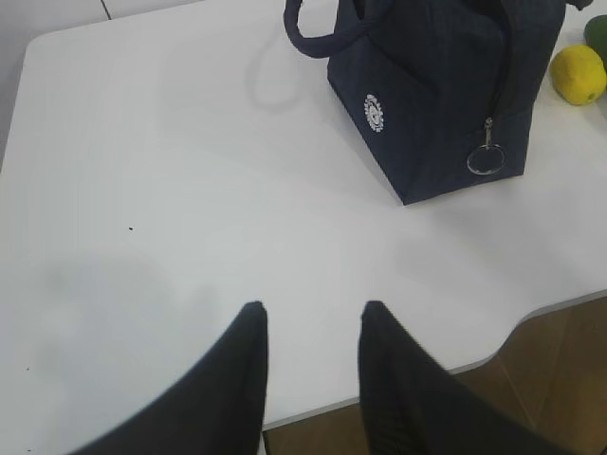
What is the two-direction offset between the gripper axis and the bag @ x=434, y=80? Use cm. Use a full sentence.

In the end effector's frame, pointing the fingers straight at the bag @ x=434, y=80 calls for a shift of 9.1 cm right and 4.0 cm up.

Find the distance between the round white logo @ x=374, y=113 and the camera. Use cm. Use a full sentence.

The range from the camera to the round white logo @ x=374, y=113 is 43.0 cm.

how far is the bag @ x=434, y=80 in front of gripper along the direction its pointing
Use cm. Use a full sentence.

Counting only the direction the gripper points, the bag @ x=434, y=80 is ahead of the jaw tips by 24.9 cm.

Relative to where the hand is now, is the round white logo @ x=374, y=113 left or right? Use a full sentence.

The round white logo @ x=374, y=113 lies to the gripper's right.

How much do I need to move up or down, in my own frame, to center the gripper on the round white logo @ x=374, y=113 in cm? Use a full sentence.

From the hand camera's perspective, the round white logo @ x=374, y=113 is offset from the gripper centerline by 0.3 cm up.

